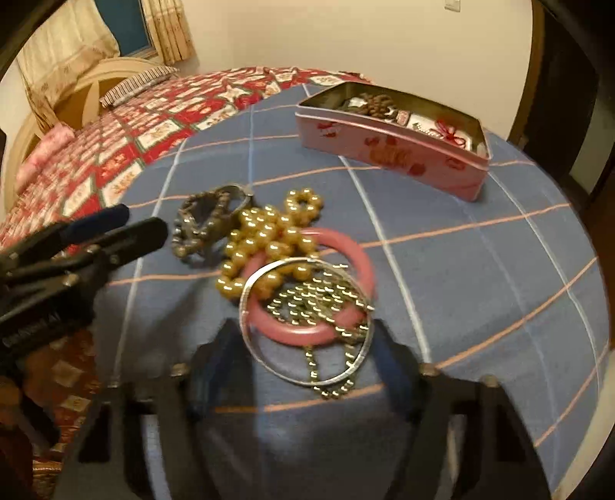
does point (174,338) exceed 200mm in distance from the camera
no
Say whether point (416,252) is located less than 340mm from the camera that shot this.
yes
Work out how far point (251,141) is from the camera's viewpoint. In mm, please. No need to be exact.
244mm
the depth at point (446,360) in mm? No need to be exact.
104mm
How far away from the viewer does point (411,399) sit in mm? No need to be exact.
64mm
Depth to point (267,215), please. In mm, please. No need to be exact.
152mm
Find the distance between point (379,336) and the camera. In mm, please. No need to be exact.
104mm
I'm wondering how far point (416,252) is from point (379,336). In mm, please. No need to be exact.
74mm
